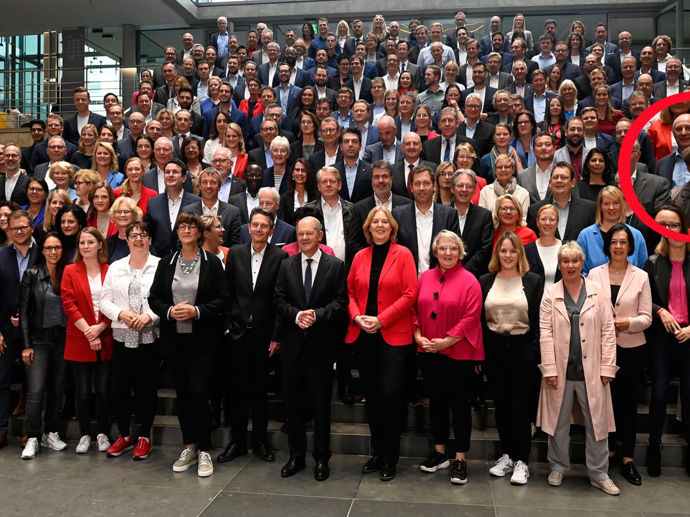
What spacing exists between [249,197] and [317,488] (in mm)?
3098

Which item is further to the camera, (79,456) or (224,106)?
(224,106)

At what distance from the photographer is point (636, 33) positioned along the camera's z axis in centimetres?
1615

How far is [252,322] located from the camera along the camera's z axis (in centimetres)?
526

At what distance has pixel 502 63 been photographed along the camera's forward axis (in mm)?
10436

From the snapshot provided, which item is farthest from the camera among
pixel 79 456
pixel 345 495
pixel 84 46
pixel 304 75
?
pixel 84 46

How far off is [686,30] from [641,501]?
1548 cm

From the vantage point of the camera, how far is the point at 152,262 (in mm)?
5500

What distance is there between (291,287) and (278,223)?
99cm

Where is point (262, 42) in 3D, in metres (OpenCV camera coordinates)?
(-1.44, -3.78, 11.64)

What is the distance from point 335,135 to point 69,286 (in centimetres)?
314

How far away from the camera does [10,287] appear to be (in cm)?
573

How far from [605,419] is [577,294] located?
91cm

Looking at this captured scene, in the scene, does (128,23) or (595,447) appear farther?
(128,23)

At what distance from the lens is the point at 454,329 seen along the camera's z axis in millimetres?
4784

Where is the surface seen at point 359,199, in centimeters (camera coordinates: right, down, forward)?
(15, -59, 670)

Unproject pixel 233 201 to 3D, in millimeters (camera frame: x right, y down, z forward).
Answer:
(-1093, -562, 6539)

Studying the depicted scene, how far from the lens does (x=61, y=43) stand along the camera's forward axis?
17549mm

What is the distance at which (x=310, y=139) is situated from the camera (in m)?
7.68

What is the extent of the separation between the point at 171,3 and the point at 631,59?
11.1m

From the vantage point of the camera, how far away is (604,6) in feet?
51.3

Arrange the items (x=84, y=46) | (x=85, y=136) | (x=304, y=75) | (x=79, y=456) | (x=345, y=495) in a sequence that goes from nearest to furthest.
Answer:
1. (x=345, y=495)
2. (x=79, y=456)
3. (x=85, y=136)
4. (x=304, y=75)
5. (x=84, y=46)

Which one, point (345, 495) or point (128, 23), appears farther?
point (128, 23)
